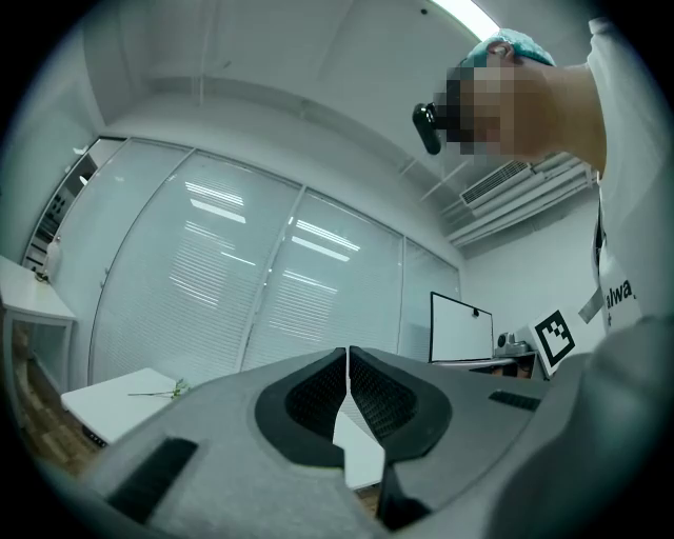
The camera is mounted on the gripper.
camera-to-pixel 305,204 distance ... 119 centimeters
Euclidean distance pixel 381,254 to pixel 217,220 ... 128 centimeters
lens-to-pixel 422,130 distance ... 17 centimeters
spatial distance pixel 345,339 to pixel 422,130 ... 108 centimeters
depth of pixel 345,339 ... 101 centimeters
